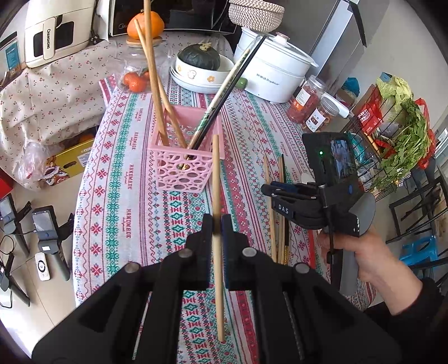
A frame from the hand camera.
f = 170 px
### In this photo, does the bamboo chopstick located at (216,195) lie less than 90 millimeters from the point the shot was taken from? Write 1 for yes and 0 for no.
0

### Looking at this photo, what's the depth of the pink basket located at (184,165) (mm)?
193 millimeters

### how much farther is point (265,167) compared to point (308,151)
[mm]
155 millimeters

